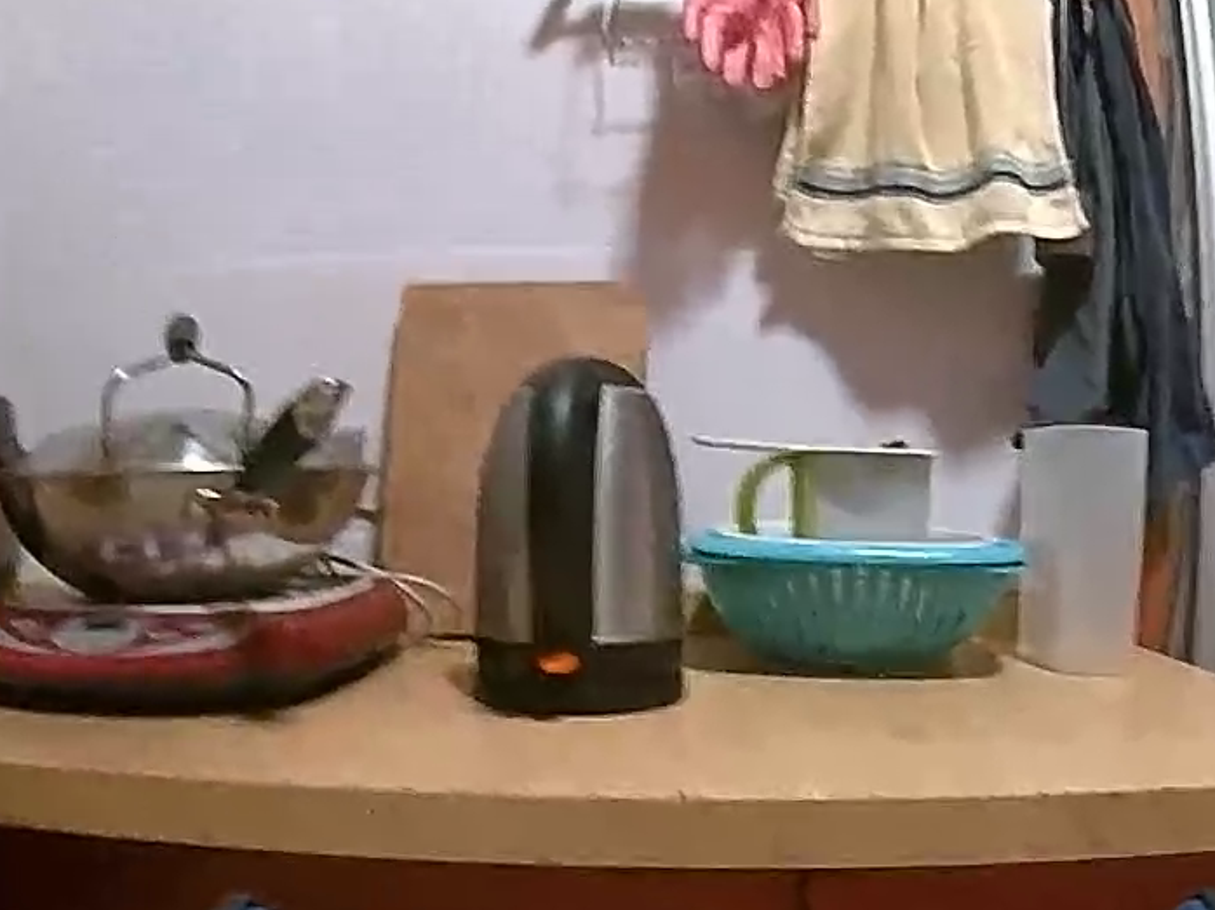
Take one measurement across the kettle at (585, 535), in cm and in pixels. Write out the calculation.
Actual span ≈ 13.4 cm
Edges: (478, 538), (679, 534)
Span in the image = √((679 - 478)² + (538 - 534)²) = 201 px
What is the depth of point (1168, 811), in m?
0.527
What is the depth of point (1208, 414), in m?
1.038
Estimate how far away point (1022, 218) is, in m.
0.942
